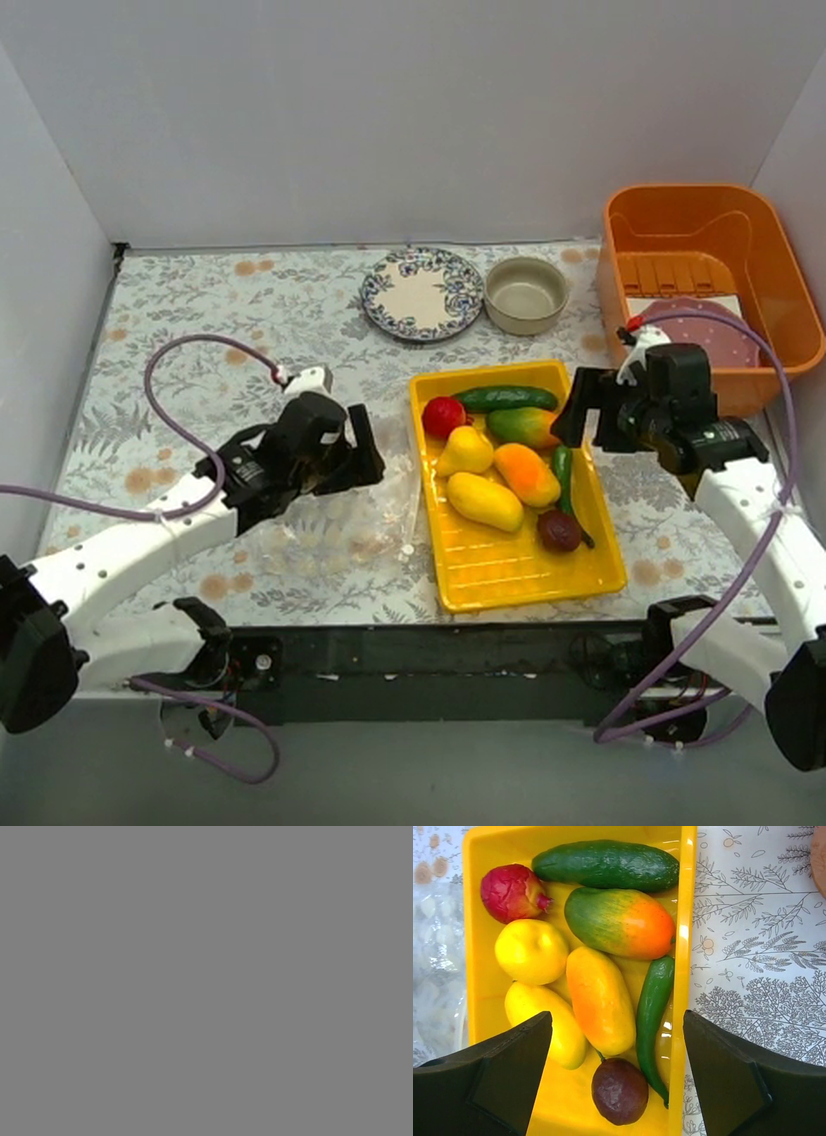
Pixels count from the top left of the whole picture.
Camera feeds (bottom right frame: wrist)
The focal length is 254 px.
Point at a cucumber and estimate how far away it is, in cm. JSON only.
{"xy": [607, 864], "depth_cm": 23.7}
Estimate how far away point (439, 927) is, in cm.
38.3
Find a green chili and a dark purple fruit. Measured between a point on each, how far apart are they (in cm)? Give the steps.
Green chili: at (652, 1007), depth ≈ 24.6 cm
Dark purple fruit: at (619, 1091), depth ≈ 24.3 cm
Difference in the image plane ≈ 8.6 cm
Depth difference = 24.6 - 24.3 = 0.3 cm
Total distance = √(difference in the image plane² + depth difference²) = √(8.6² + 0.3²) = 8.6 cm
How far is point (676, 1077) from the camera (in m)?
0.21
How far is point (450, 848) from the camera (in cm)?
36.2
